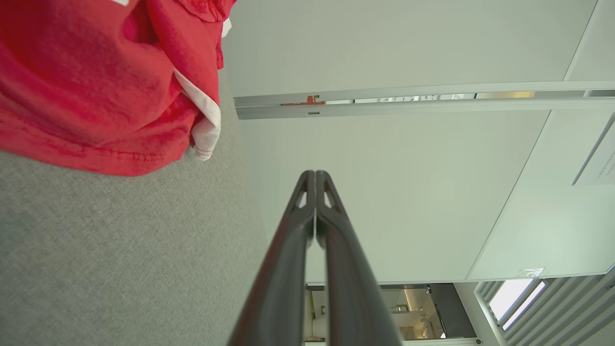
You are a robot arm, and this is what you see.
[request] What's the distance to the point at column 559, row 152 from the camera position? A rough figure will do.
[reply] About 731 millimeters.
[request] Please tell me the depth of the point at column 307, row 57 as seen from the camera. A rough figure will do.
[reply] About 654 millimeters.
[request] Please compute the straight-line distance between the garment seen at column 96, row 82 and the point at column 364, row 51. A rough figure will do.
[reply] About 643 millimeters.
